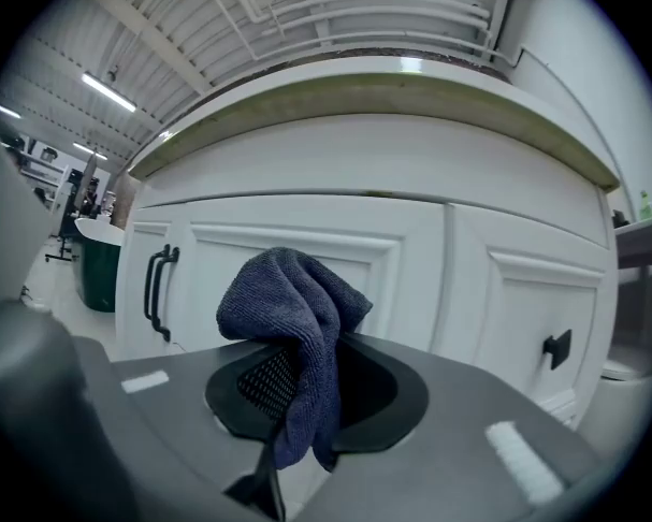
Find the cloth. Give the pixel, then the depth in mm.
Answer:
(298, 330), 81 mm

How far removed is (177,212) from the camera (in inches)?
6.84

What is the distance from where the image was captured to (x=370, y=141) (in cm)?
11.4

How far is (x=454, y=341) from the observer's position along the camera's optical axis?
86 mm

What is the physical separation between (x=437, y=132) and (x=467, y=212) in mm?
76

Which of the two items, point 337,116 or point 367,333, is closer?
point 367,333

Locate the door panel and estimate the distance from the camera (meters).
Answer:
(329, 231), 0.115 meters

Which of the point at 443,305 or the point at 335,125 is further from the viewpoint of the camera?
the point at 335,125

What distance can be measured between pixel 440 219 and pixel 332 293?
90 millimetres

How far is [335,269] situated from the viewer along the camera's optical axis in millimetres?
112

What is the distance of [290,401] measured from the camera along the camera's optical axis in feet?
0.273

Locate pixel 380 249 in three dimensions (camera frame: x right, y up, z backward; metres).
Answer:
(0.036, 0.007, -0.105)

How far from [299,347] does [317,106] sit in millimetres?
202

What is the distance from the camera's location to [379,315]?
101 millimetres

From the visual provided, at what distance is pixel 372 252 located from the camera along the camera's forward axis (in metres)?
0.106

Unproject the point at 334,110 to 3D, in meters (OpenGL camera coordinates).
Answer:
(0.009, 0.147, -0.123)

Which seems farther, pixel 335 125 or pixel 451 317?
pixel 335 125

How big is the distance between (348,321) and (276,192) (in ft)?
0.386

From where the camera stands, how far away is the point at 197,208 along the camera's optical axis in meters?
0.158
